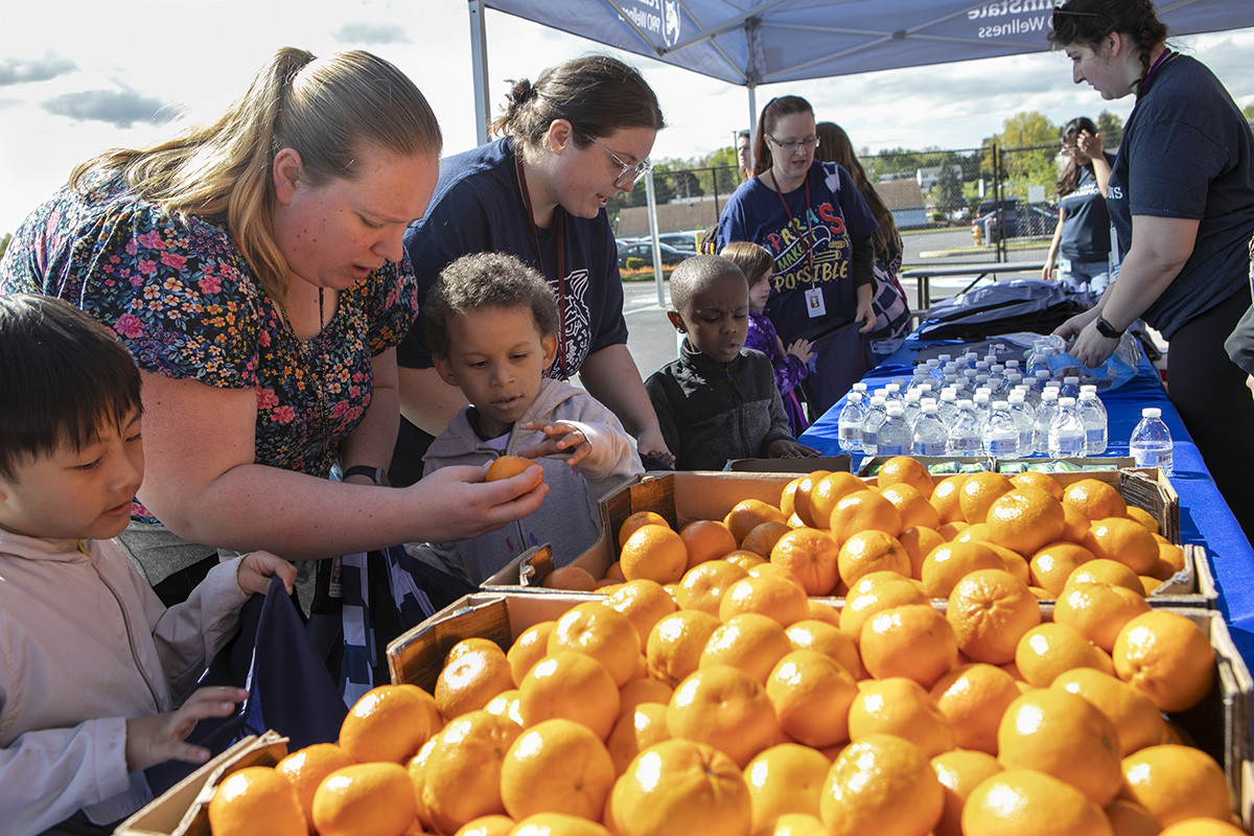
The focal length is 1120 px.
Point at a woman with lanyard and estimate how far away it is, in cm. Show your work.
Location: (547, 232)
Opposite edges: (412, 480), (596, 55)
Apparent size = √((596 − 412)² + (480 − 55)²) = 463 px
Real size ≈ 65.0 cm
Distance = focal length × real size ÷ apparent size = 1120 × 65.0 ÷ 463 = 157.2 cm
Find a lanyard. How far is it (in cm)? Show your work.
Location: (559, 263)
Opposite edges: (516, 148), (570, 376)
Apparent size = √((570 − 516)² + (376 − 148)²) = 234 px
Real size ≈ 34.5 cm
Distance = focal length × real size ÷ apparent size = 1120 × 34.5 ÷ 234 = 165.1 cm
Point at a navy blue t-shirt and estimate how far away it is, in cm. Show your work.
Location: (507, 227)
Opposite edges: (432, 196), (625, 322)
Apparent size = √((625 − 432)² + (322 − 196)²) = 230 px
Real size ≈ 32.5 cm
Distance = focal length × real size ÷ apparent size = 1120 × 32.5 ÷ 230 = 158.3 cm
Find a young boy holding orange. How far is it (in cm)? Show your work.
Location: (516, 412)
Opposite edges: (474, 253), (559, 564)
Apparent size = √((559 − 474)² + (564 − 253)²) = 322 px
Real size ≈ 40.4 cm
Distance = focal length × real size ÷ apparent size = 1120 × 40.4 ÷ 322 = 140.5 cm
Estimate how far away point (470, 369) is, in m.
1.413
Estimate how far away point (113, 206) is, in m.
1.126
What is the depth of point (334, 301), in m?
1.309
